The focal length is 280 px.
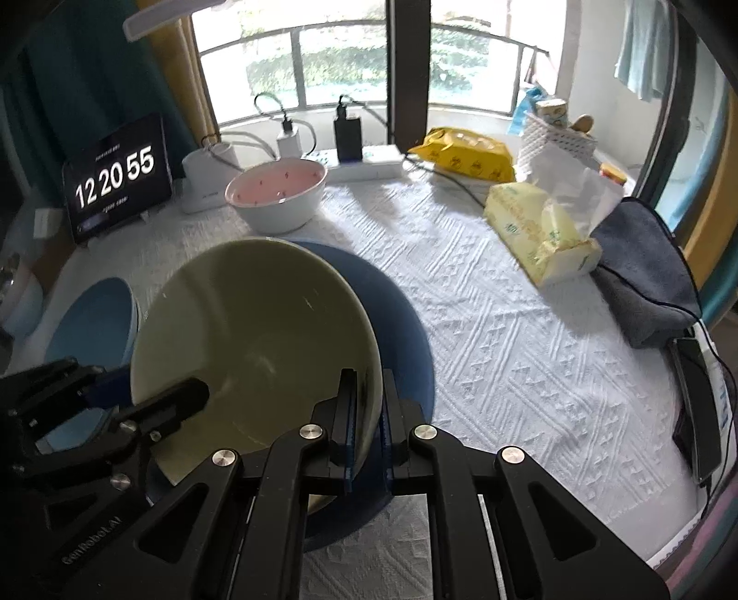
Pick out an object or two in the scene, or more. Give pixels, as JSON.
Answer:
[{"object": "clock tablet", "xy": [116, 176]}]

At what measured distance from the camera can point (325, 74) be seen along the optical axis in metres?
1.402

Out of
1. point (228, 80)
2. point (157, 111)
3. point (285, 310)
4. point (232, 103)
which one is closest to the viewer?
point (285, 310)

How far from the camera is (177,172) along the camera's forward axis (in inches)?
15.90

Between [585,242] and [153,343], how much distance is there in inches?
13.32

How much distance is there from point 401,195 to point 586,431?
1.097ft

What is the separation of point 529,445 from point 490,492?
13.0 cm

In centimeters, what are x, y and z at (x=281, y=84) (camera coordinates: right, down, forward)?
(-55.1, -142.7, 141.0)

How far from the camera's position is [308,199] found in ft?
0.895

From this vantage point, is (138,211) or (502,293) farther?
(138,211)

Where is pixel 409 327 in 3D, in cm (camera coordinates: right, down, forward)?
(2.1, 1.2, 13.1)

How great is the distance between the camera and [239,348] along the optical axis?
14.7 cm

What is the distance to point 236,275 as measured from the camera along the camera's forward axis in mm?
124

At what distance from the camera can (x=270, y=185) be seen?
332 mm

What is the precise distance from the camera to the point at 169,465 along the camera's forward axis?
0.085 m

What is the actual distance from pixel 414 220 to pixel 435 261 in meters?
0.070

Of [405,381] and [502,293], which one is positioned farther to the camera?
[502,293]

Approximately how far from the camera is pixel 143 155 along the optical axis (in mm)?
320
